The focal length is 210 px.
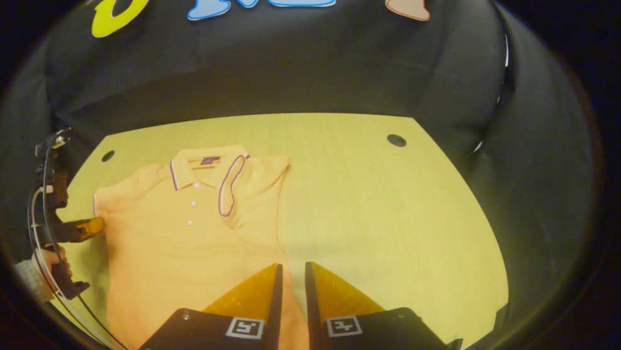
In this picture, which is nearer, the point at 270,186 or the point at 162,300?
the point at 162,300

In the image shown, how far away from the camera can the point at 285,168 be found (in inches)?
15.30

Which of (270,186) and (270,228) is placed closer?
(270,228)

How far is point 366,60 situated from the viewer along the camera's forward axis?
44.6 centimetres

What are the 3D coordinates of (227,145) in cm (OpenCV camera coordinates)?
(-19.8, -8.1, 45.3)

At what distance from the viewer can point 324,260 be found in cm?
27.2

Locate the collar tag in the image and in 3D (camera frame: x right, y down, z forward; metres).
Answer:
[210,161], at (-0.219, -0.036, 0.402)

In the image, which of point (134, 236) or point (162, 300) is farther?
point (134, 236)

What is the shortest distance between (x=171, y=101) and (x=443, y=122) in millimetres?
860

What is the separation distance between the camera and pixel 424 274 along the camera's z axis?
252 millimetres

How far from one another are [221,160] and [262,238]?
22.3 centimetres

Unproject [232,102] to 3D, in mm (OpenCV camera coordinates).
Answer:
(-218, -238, 514)

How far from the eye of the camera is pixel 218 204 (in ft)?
0.958

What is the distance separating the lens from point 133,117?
17.99 inches

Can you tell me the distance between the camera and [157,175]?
350 millimetres

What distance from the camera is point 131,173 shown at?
0.356 m

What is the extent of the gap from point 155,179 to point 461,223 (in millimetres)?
657

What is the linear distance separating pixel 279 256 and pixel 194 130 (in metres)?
0.466
